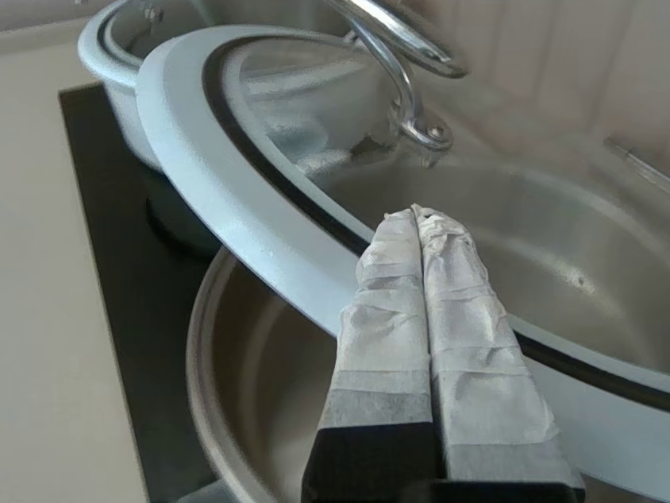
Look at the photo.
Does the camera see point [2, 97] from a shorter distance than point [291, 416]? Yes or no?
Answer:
No.
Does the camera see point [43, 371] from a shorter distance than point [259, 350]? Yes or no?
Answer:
No.
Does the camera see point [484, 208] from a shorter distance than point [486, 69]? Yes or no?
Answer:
Yes.
